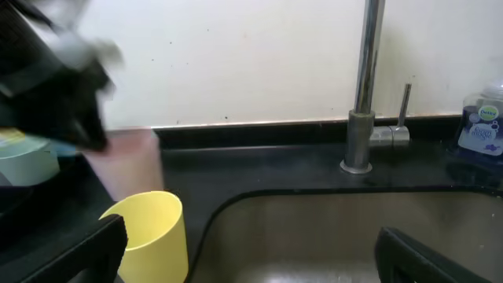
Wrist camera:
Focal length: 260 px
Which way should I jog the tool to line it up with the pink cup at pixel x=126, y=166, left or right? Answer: Going by the photo, left.
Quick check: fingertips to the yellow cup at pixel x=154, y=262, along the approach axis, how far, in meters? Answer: I'd say 0.066m.
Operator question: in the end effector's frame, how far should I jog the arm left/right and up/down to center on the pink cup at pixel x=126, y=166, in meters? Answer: The in-plane displacement from the gripper axis to the pink cup at pixel x=126, y=166 amounts to 0.142m to the left and 0.082m down.
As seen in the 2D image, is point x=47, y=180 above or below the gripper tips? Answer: Point x=47, y=180 appears above the gripper tips in the 2D image.
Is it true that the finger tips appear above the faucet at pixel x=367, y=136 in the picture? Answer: Nope.
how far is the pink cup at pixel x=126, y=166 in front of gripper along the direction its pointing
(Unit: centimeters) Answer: Around 17.0cm to go.
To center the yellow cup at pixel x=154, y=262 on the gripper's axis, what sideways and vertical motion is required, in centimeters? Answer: The gripper should go 7.9cm to the left and 10.7cm down.
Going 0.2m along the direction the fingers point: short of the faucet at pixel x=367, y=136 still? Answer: Yep.
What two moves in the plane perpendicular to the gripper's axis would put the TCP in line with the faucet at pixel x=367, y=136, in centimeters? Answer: In the gripper's own frame, pointing the fingers straight at the faucet at pixel x=367, y=136 calls for a shift of 17.5cm to the right and 10.1cm down.
